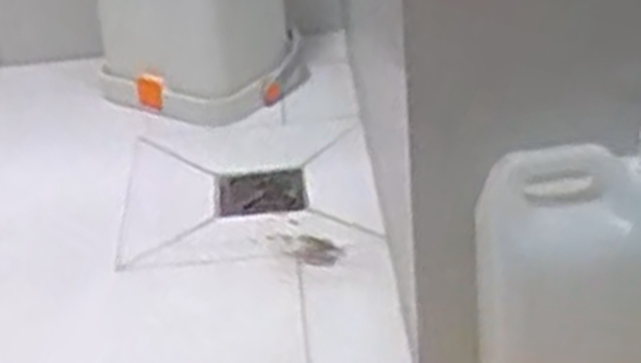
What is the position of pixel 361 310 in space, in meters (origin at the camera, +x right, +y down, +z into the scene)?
(0.036, 0.114, 1.005)

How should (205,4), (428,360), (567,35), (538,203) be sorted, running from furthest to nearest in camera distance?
(205,4) → (567,35) → (428,360) → (538,203)

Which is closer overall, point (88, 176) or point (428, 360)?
point (428, 360)

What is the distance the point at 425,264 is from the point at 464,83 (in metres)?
0.424

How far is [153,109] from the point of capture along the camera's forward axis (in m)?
1.396

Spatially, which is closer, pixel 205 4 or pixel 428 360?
pixel 428 360

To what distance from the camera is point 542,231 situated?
31.15 inches

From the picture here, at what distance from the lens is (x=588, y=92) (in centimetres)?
119.2

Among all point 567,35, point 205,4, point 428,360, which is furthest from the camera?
point 205,4

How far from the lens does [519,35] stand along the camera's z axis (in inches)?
45.83

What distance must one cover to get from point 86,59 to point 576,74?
0.621 meters

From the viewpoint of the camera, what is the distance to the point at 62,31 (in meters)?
1.447

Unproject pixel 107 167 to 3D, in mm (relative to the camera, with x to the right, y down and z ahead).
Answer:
(-253, -16, 1333)

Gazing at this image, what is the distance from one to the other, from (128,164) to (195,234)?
178 mm

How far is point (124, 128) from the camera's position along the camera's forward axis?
1372mm

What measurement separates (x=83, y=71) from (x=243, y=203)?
1.189ft

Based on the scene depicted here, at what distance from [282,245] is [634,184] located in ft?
1.422

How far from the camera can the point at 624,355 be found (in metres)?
0.815

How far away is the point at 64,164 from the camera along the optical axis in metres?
1.365

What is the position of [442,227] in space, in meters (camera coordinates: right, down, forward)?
(0.093, 0.036, 0.870)

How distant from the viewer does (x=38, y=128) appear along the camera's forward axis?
4.639 feet

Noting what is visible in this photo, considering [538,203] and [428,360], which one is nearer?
[538,203]

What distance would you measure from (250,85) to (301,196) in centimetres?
16.9
